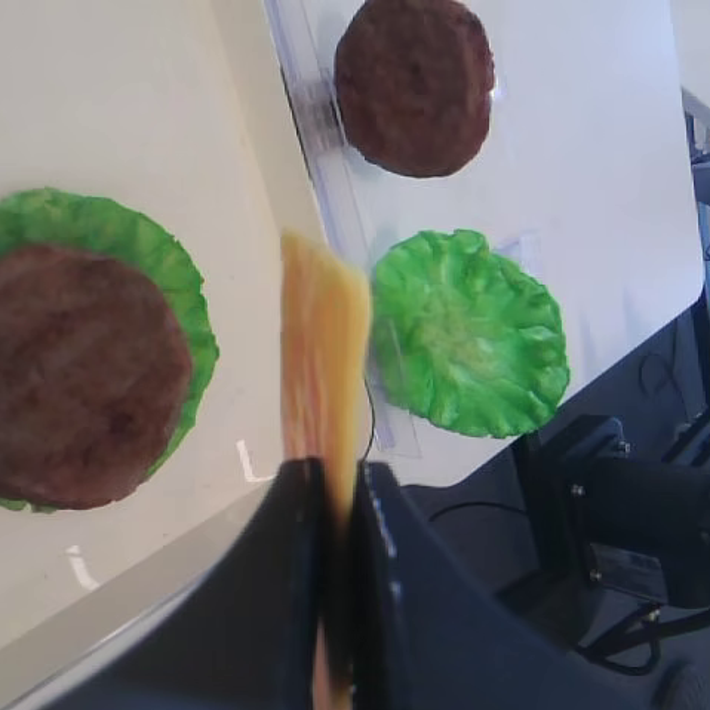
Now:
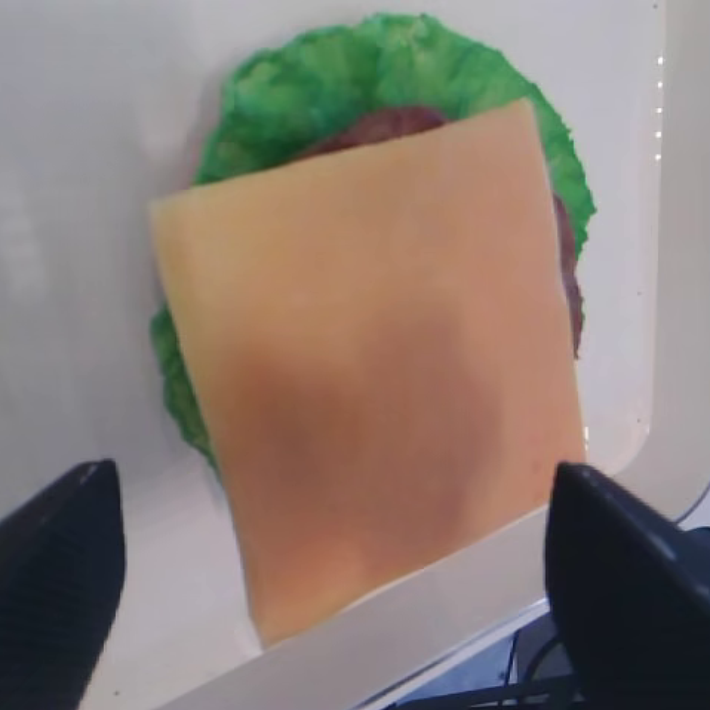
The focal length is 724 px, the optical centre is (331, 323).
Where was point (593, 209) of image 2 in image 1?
[202, 280]
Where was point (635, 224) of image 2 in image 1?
[272, 281]
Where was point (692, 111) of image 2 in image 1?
[286, 204]
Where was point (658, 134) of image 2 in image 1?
[272, 221]
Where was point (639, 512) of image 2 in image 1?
on the gripper
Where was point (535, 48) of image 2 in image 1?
[157, 185]
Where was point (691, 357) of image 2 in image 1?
hidden
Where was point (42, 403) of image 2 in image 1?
out of view
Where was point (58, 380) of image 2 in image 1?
out of view
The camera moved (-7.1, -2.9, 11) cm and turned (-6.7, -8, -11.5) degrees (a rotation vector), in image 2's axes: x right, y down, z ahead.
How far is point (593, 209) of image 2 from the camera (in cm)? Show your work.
In image 1: (202, 280)
Lens distortion: small
Corrected for the turn = (202, 280) rotated by (6.7, 8, 11.5) degrees = (322, 181)
Shift in x = 322 − 593 = -271 px
Pixels from centre = 322 − 331 = -9 px
Depth = (focal length × move right − pixels from centre × move ahead) / shift = (724 × (-7.1) − (-9) × 11) / (-271) = (-5140.4 − (-99)) / (-271) = -5041.4 / (-271) = 18.6 cm
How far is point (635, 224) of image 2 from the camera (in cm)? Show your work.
In image 1: (272, 281)
Lens distortion: small
Corrected for the turn = (272, 281) rotated by (6.7, 8, 11.5) degrees = (391, 195)
Shift in x = 391 − 635 = -244 px
Pixels from centre = 391 − 331 = 60 px
Depth = (focal length × move right − pixels from centre × move ahead) / shift = (724 × (-7.1) − 60 × 11) / (-244) = (-5140.4 − 660) / (-244) = -5800.4 / (-244) = 23.8 cm
